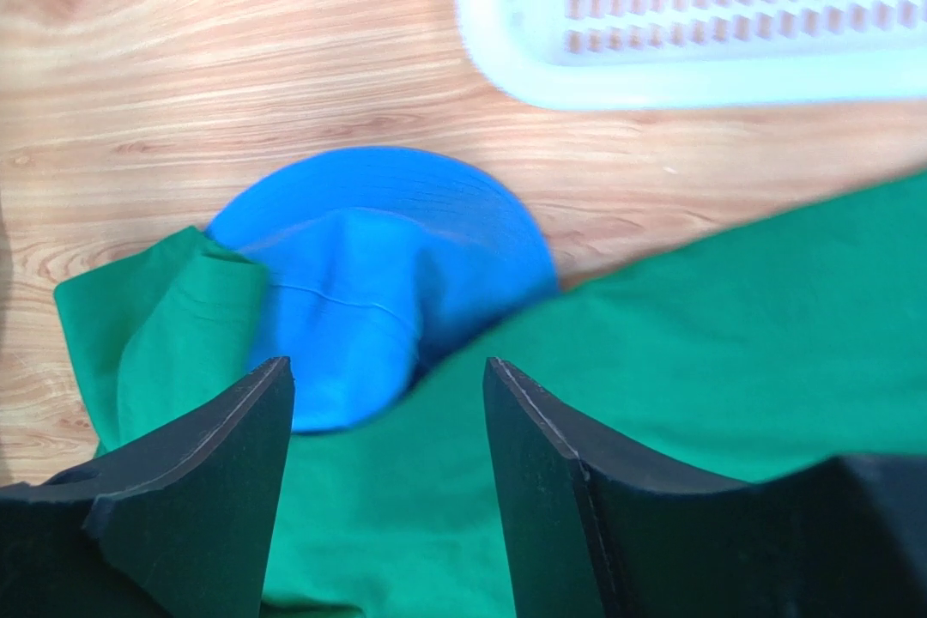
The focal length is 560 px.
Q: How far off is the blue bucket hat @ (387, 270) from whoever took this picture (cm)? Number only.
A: 21.6
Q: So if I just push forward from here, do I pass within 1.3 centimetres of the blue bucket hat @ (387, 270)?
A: no
